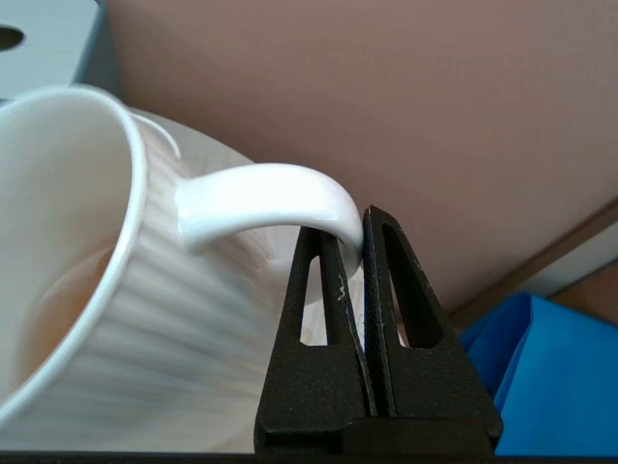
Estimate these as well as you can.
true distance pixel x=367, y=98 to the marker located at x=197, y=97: Not found
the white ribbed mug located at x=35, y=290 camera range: 14.1 cm
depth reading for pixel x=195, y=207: 8.5 cm
